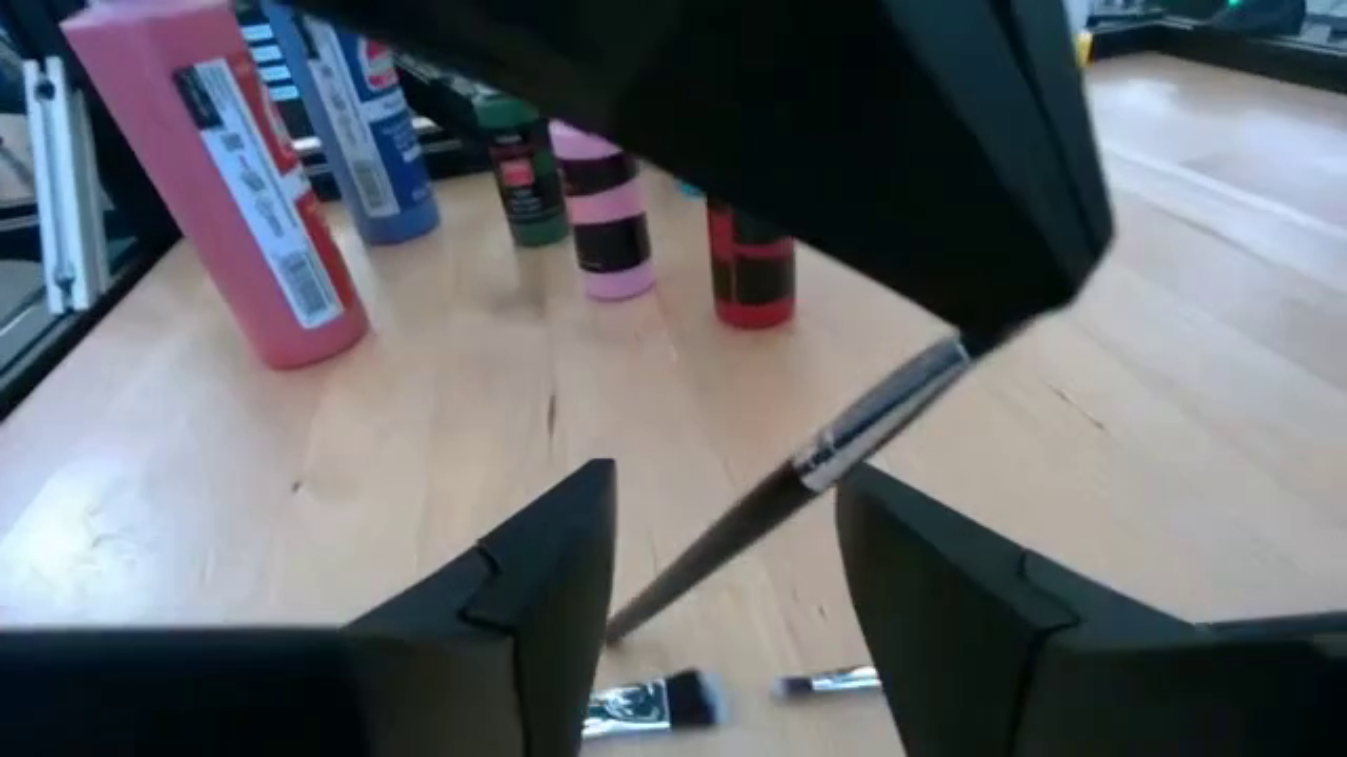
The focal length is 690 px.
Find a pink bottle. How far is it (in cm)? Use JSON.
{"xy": [161, 49], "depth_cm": 22.0}
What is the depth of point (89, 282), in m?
0.370
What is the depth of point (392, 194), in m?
0.375
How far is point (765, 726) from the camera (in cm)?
14.6
